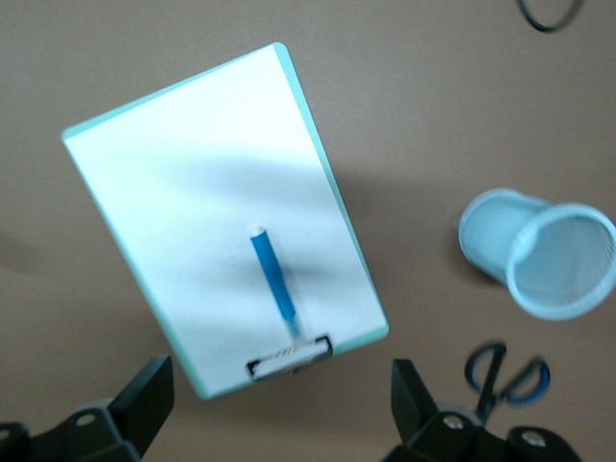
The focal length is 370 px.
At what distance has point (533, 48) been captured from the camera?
1.114 feet

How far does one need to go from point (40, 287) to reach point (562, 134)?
543 millimetres

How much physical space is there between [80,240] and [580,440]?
2.003 feet

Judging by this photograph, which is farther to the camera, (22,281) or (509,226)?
(22,281)

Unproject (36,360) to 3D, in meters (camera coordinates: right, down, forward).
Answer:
(-0.295, 0.138, 0.397)

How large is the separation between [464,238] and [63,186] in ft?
1.287

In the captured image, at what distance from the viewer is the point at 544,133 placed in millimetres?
358

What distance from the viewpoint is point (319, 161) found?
0.357 m

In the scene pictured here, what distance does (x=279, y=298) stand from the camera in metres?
0.376

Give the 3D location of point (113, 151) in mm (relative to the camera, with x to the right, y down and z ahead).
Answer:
(-185, -76, 348)

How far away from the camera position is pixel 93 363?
400 millimetres

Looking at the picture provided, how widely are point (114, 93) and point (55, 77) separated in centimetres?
5.2

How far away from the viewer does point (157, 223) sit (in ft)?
1.197

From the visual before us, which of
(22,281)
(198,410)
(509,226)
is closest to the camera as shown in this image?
(509,226)

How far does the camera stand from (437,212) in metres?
0.373

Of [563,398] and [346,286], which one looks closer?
[346,286]

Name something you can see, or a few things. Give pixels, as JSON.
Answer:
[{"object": "light-blue mesh cup", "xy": [539, 256]}]

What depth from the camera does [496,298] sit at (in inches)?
15.66
